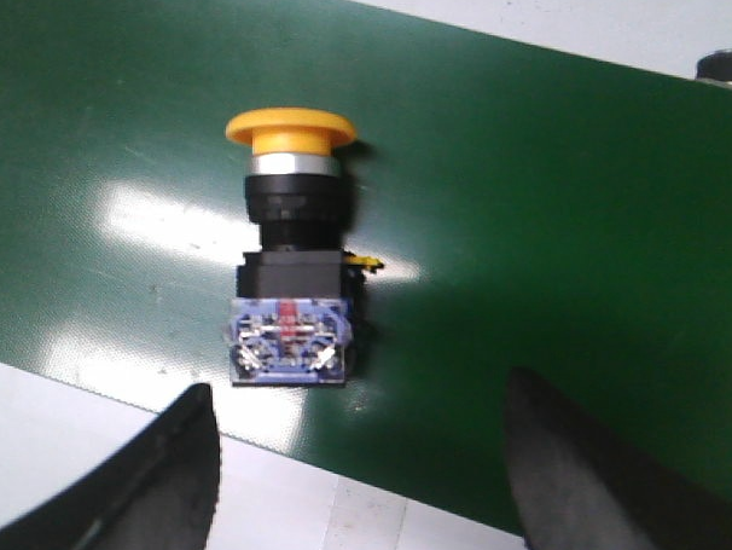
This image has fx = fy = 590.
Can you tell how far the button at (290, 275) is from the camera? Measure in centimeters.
15.7 cm

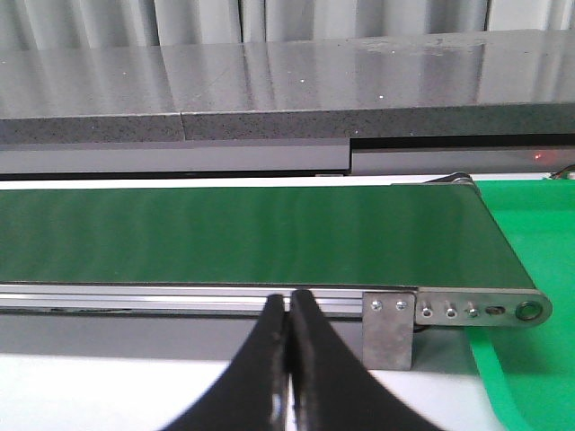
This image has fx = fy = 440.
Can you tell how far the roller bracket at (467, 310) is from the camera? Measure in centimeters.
28.0 cm

